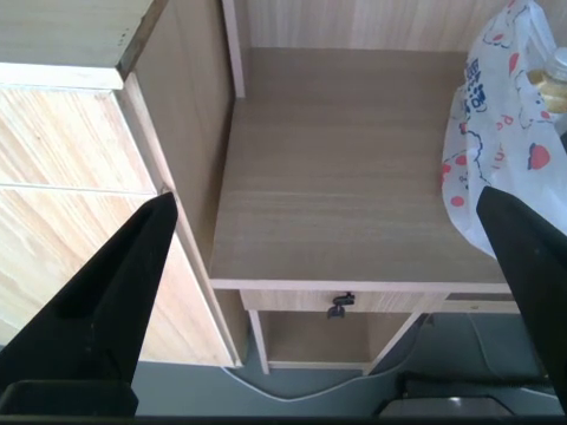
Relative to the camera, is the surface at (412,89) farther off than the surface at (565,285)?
yes

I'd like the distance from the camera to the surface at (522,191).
It's roughly 43.9cm from the lens.

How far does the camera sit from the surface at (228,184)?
It's 55.5cm away.

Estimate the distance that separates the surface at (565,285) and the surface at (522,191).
The distance is about 40.7cm.

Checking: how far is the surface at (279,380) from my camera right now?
I'd say 107.8cm.

